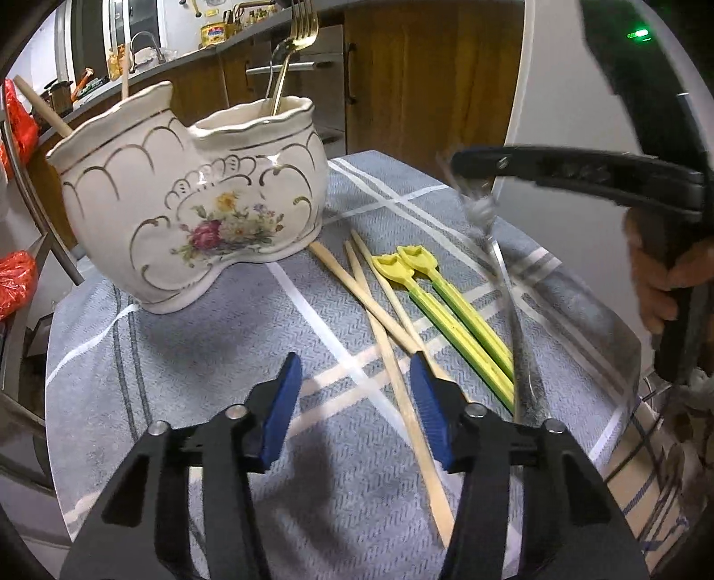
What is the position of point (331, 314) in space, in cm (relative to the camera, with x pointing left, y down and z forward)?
(1.2, 1.2, 15.5)

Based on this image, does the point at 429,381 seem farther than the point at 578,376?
No

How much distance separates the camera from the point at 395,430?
11.3 centimetres

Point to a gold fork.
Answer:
(299,31)

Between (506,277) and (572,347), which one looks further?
(506,277)

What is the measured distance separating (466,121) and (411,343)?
386 mm

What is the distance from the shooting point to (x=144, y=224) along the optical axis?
4.01 inches

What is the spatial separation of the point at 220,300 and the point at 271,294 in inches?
1.40

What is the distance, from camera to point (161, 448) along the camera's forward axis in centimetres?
5.3

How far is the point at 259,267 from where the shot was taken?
0.593 ft

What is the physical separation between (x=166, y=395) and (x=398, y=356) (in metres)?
0.13

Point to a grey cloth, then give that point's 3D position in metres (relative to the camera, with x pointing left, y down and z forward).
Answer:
(201, 357), at (0.087, 0.036, 0.136)

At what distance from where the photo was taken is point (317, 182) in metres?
0.15

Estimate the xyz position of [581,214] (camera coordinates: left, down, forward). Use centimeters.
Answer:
(-23.0, -7.9, 19.8)

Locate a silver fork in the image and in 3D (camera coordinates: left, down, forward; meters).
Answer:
(499, 267), at (-0.104, -0.018, 0.176)

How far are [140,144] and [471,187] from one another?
0.19m

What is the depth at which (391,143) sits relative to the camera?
500mm

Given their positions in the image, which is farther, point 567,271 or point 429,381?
point 567,271

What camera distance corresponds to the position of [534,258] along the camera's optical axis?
0.18 meters

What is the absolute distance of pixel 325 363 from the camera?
13.6 cm

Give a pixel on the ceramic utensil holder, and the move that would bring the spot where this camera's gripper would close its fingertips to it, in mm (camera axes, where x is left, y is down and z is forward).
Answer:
(187, 209), offset (86, -78, -12)
